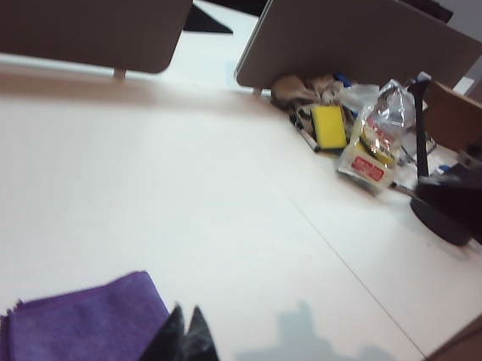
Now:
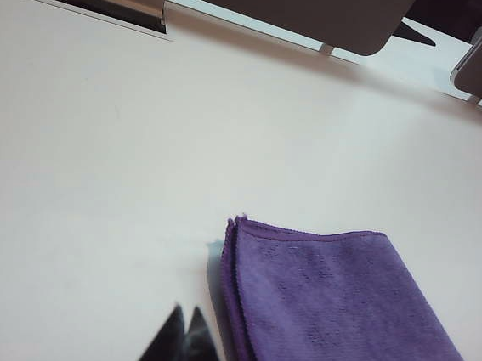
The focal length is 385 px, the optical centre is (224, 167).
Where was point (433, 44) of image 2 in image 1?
[230, 31]
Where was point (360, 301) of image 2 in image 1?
[120, 336]
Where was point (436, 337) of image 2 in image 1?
hidden
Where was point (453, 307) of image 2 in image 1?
[202, 305]
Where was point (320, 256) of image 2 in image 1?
[90, 309]
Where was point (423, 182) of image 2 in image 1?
[197, 196]
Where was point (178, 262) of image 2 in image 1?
out of view
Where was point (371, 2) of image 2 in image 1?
[148, 33]
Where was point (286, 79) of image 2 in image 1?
[76, 123]
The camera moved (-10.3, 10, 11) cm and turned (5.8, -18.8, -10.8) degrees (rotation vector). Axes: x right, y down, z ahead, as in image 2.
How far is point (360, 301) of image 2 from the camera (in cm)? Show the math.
In image 1: (120, 336)
Lens distortion: small
With the camera's turn undone = (120, 336) rotated by (-5.8, 18.8, 10.8) degrees = (213, 364)
Disparity in x = 213 - 360 = -147 px
Pixels from centre = 213 - 224 = -11 px
Depth = (focal length * move right - pixels from centre * move ahead) / disparity = (385 * (-10.3) - (-11) * 11) / (-147) = (-3965.5 - (-121)) / (-147) = -3844.5 / (-147) = 26.2 cm
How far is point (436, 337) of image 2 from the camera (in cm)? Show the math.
In image 1: hidden, so can't triangulate
Depth by eye: about 25.4 cm
